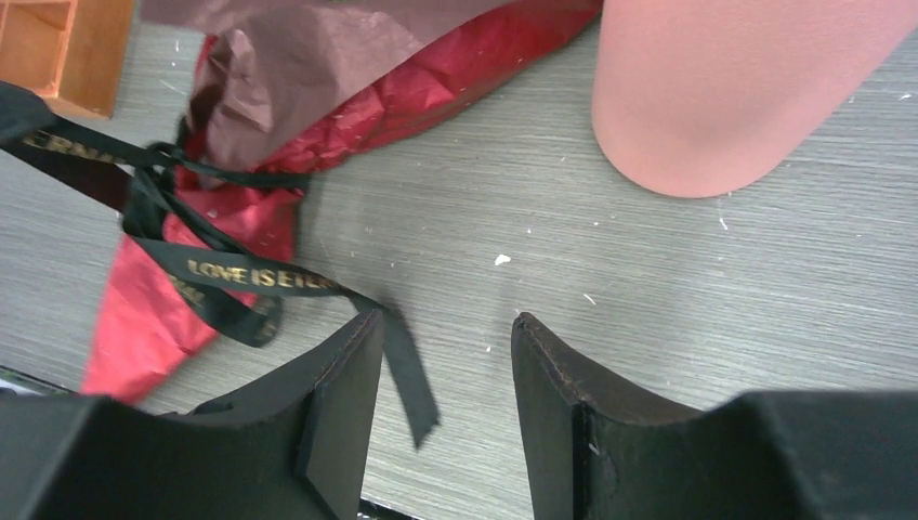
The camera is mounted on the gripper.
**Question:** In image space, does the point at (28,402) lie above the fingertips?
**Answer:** No.

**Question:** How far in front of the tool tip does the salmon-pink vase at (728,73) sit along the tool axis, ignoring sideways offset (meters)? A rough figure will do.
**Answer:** About 0.07 m, forward only.

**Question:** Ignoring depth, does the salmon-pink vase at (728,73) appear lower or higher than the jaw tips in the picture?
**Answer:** The salmon-pink vase at (728,73) is higher in the picture.

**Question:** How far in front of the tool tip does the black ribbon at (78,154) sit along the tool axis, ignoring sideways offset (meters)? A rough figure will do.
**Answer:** About 0.11 m, forward only.

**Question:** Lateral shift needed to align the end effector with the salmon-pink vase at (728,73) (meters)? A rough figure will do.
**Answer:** 0.10 m to the right, roughly.

